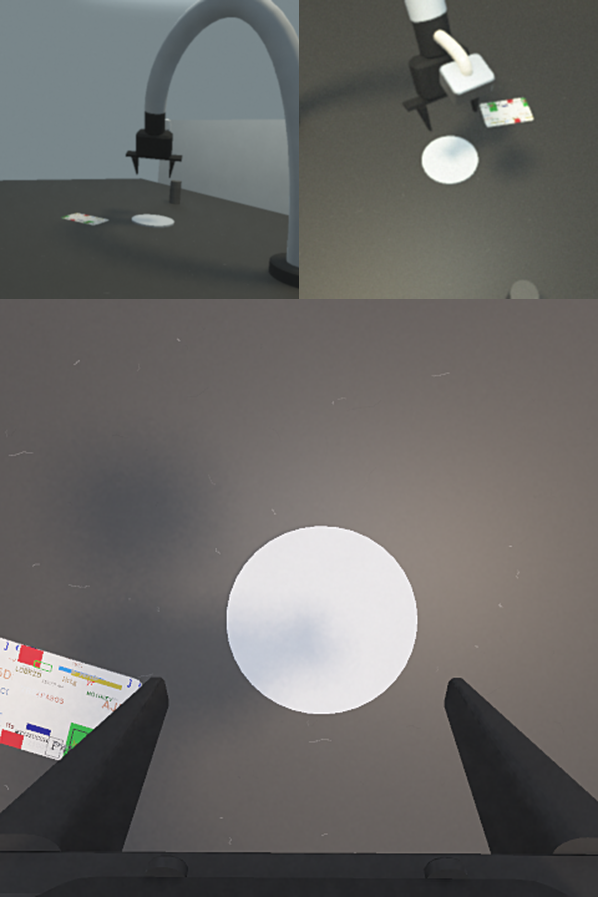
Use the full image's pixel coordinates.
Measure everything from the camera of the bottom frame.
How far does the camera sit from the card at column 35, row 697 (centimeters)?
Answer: 20.8 cm
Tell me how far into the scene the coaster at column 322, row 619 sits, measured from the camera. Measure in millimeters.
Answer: 196 mm
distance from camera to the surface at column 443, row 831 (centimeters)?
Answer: 21.2 cm
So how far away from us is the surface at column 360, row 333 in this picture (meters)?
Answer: 0.183 m
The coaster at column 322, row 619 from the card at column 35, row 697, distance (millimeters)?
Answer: 150 mm
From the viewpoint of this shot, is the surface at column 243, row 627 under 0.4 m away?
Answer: yes
